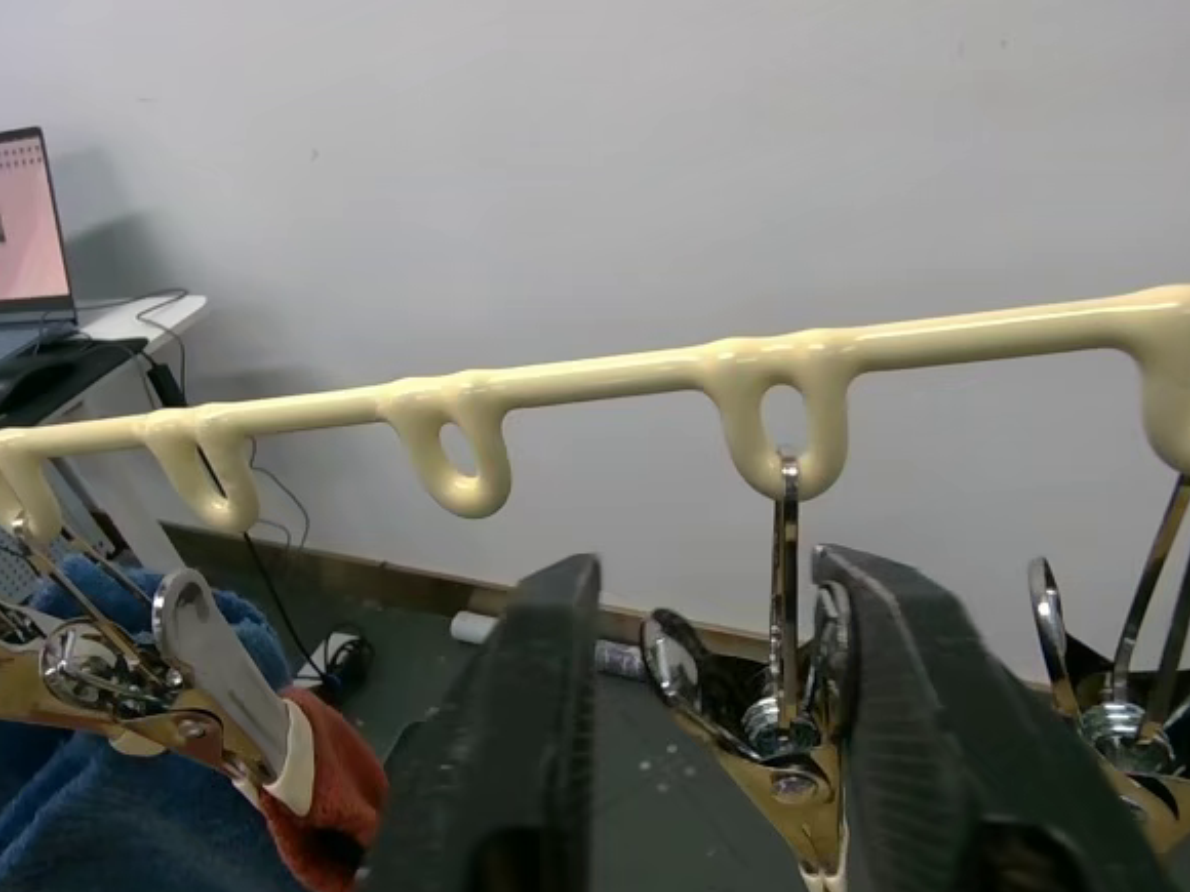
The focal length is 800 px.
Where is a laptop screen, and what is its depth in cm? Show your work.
Position in the image: (13, 216)
Endpoints: (27, 128), (27, 312)
Size in the image = 312 - 128 = 184 px
Physical size ≈ 22.3 cm
Depth = focal length * physical size / size in the image = 800 * 22.3 / 184 = 97.0 cm
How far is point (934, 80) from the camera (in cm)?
66.5
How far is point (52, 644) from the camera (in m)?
0.13
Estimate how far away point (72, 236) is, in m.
1.10
